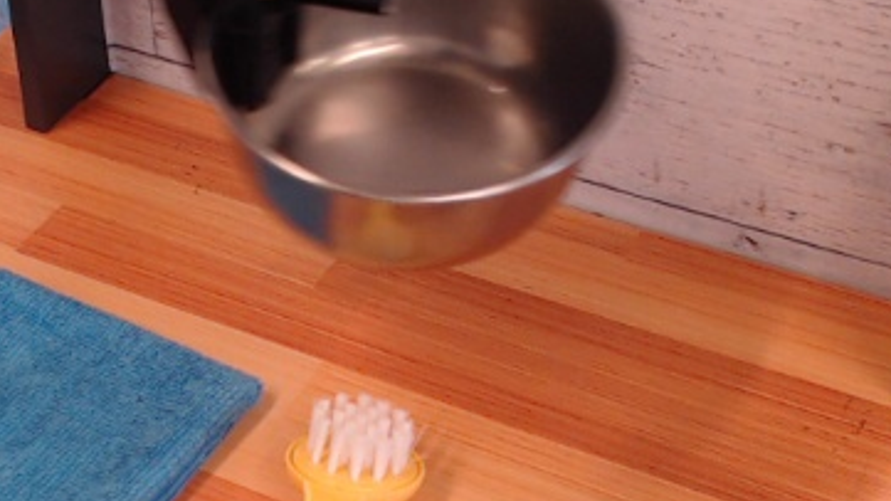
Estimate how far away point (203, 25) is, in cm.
44.4
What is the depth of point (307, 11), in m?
0.452
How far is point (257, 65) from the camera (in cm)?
44.4
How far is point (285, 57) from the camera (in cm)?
46.1
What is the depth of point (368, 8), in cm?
42.1
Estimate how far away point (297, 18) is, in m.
0.455
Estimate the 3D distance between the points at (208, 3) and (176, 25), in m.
0.012
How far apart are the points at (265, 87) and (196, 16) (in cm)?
3.0
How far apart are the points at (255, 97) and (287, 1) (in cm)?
3.5
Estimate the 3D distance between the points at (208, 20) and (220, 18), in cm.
0.8
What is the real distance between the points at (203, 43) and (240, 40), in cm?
1.4
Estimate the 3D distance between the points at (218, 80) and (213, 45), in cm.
1.2
